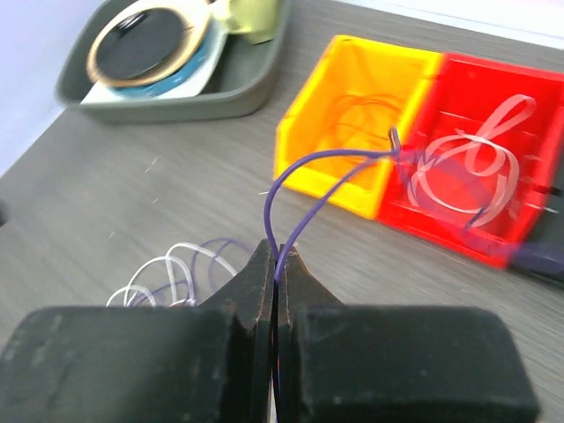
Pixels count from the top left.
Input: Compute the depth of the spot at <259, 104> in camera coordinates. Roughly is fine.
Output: Roughly 47 centimeters.
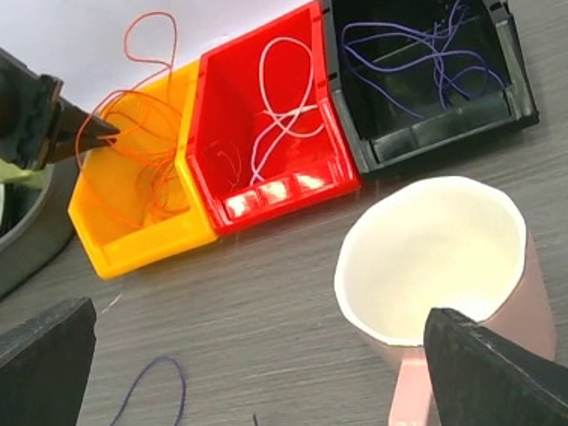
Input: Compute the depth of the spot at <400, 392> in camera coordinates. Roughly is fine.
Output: Roughly 23 centimeters.
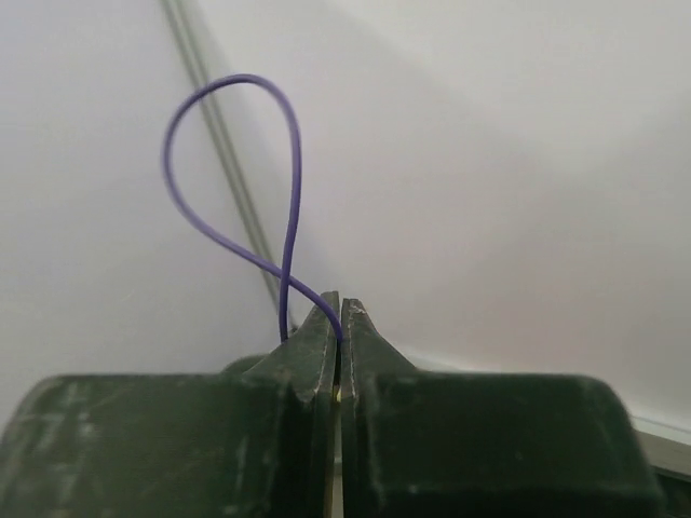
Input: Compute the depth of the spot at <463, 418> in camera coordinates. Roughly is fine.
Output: Roughly 3 centimeters.
